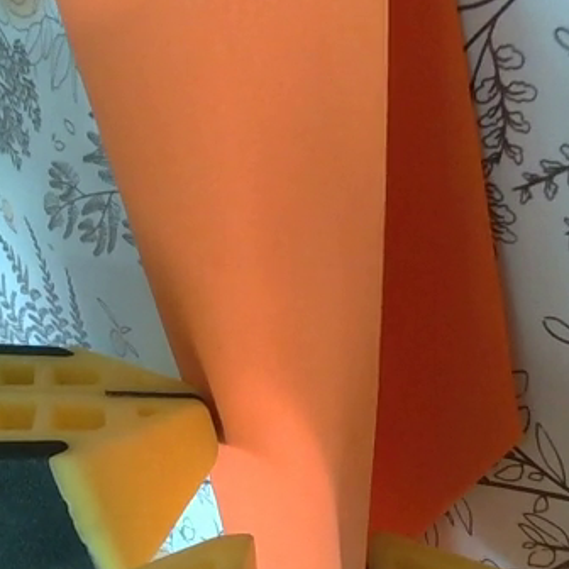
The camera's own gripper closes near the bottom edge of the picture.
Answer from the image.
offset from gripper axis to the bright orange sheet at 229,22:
0.4 inches left and 2.7 inches up
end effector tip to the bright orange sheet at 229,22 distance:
3.0 inches
